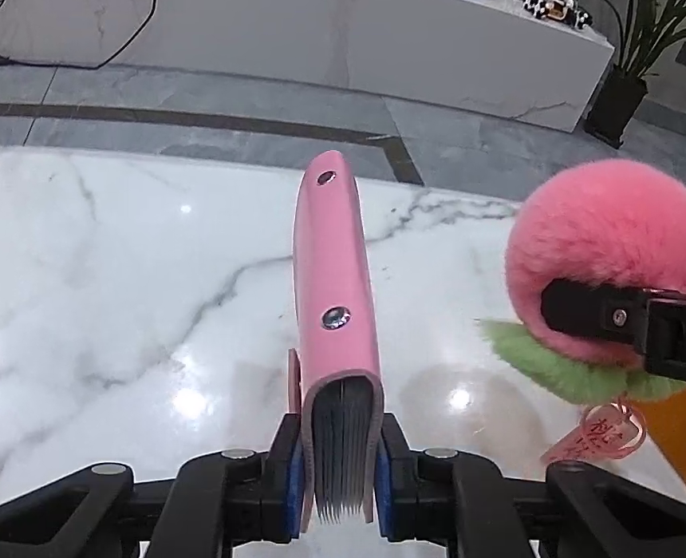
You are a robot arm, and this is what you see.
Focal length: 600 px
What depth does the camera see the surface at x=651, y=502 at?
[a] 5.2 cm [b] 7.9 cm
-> [b] 7.9 cm
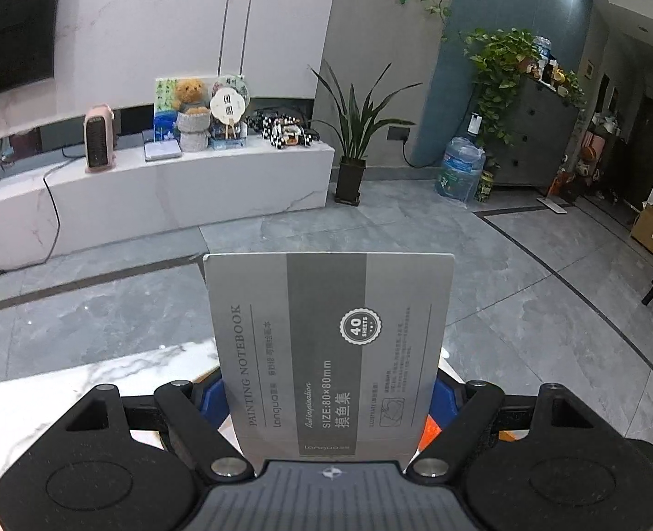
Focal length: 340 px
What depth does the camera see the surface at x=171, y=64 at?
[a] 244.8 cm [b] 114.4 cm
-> [b] 114.4 cm
